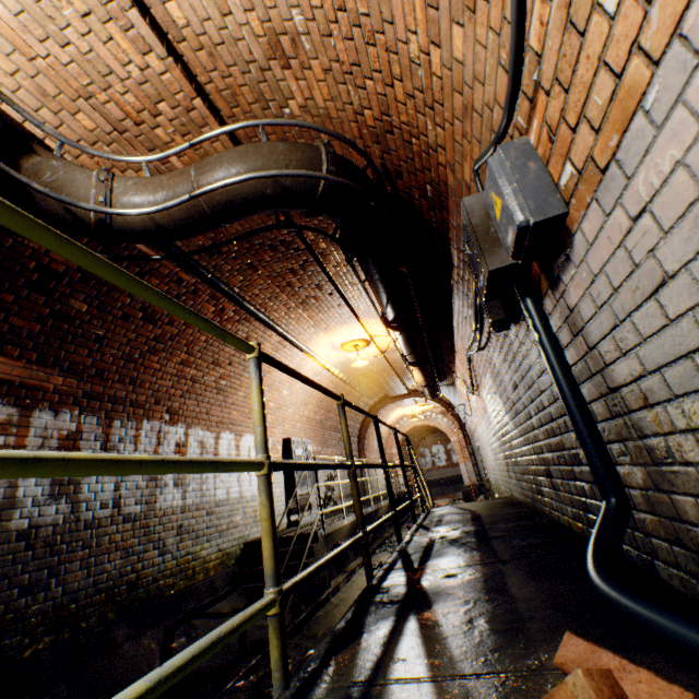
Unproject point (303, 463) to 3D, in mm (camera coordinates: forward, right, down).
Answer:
(1729, -230, 564)

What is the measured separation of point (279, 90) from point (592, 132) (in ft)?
8.80

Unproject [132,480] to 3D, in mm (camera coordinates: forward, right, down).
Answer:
(4383, -2719, 1637)

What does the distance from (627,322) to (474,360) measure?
3.93 m

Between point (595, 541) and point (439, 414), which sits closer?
point (595, 541)

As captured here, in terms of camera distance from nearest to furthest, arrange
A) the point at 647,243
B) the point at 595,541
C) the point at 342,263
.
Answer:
the point at 647,243, the point at 595,541, the point at 342,263

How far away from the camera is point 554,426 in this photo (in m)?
2.28

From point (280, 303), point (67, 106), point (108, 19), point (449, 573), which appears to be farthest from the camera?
point (280, 303)

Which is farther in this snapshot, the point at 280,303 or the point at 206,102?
the point at 280,303

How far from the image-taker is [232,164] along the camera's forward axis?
7.89 feet

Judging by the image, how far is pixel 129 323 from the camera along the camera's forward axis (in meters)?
4.43

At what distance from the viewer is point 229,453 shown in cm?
637

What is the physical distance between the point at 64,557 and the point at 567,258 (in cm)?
489

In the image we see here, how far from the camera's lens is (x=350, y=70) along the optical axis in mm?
2398

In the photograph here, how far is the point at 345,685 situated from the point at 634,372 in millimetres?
1396

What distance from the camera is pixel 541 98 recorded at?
1.22 m

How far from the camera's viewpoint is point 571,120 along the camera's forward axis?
1.10 metres

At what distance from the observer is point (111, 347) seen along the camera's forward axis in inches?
169

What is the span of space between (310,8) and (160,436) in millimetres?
4978

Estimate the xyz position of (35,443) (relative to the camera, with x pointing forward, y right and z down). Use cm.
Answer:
(346, -311, 93)

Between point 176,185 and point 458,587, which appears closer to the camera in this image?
point 458,587

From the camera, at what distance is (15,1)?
2207mm

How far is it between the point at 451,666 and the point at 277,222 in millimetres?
2743
